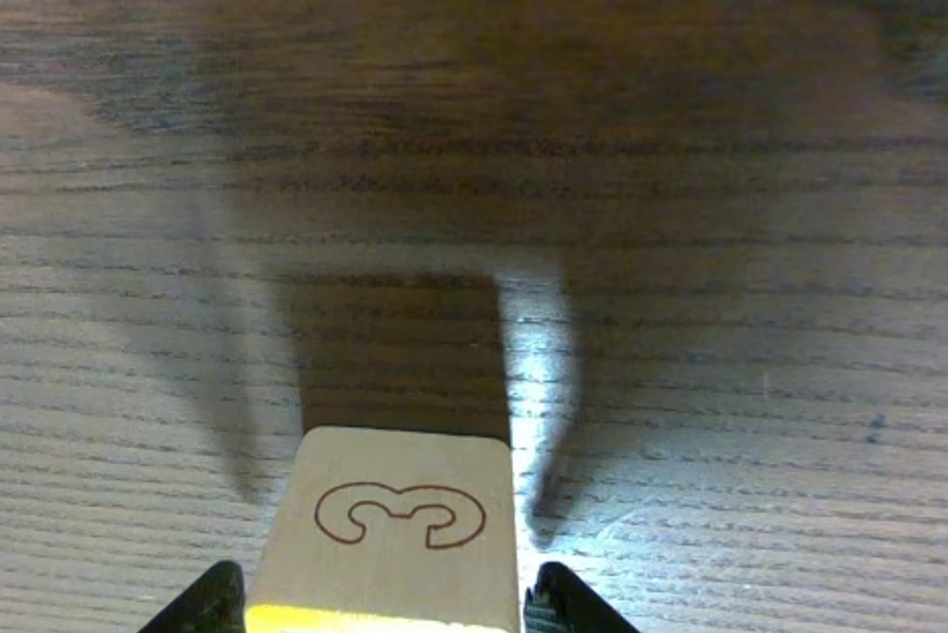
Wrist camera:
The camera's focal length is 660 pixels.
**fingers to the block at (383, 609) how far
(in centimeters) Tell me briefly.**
From the fingertips, the distance to the block at (383, 609) comes to 2.7 cm.

